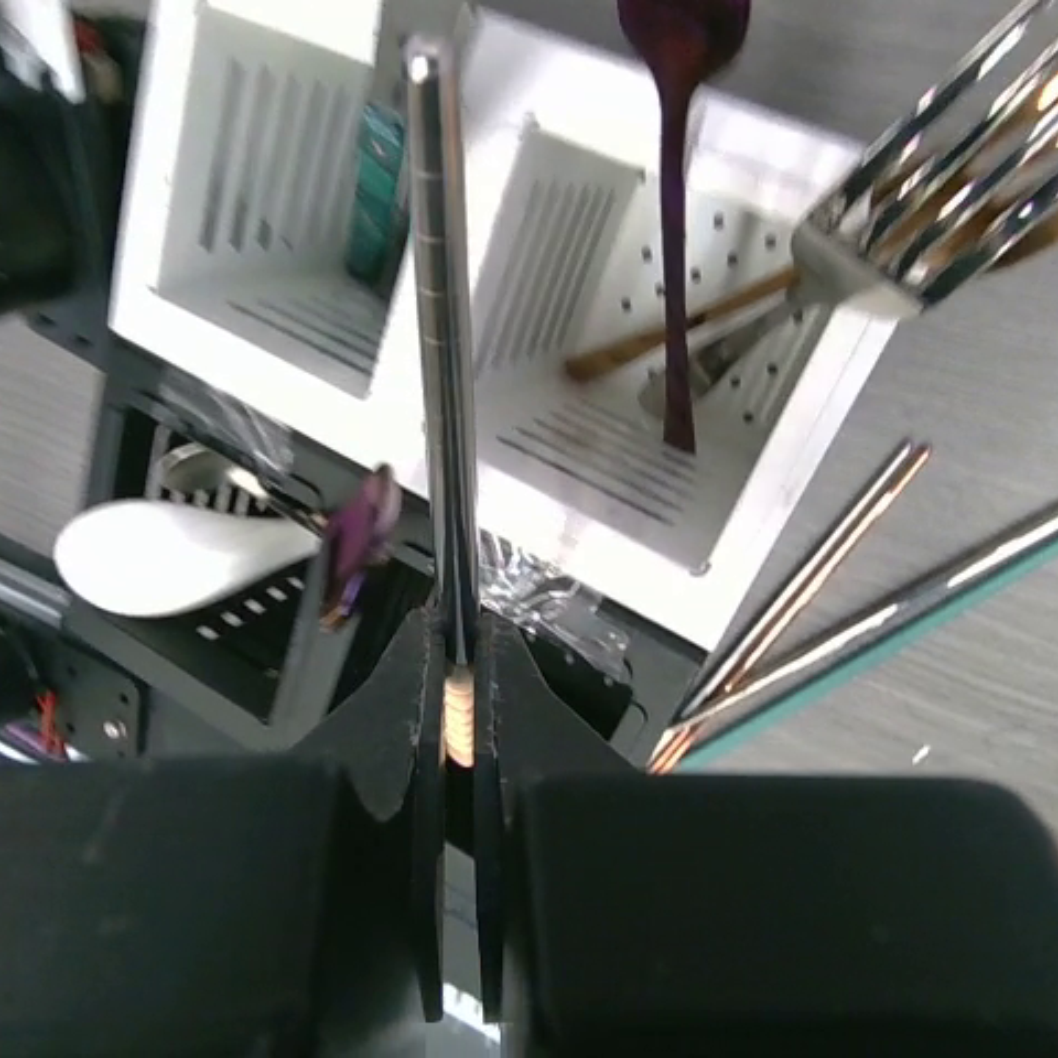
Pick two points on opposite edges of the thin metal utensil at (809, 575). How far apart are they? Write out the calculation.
True span ≈ 13.8 cm
Edge pixels: (678, 720), (927, 446)
Apparent span = √((927 - 678)² + (720 - 446)²) = 370 px
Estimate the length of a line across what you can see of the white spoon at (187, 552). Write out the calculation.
True span ≈ 3.4 cm
Edge pixels: (187, 508), (187, 611)
Apparent span = 611 - 508 = 103 px
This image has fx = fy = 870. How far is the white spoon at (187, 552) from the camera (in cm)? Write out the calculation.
Distance from the camera = focal length × true span / apparent span = 870 × 3.4 / 103 = 28.7 cm
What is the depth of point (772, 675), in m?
0.33
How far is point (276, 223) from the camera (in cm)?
26.3
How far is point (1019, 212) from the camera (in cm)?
12.4
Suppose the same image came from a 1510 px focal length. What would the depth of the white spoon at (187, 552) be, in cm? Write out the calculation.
Distance from the camera = focal length × true span / apparent span = 1510 × 3.4 / 103 = 49.8 cm
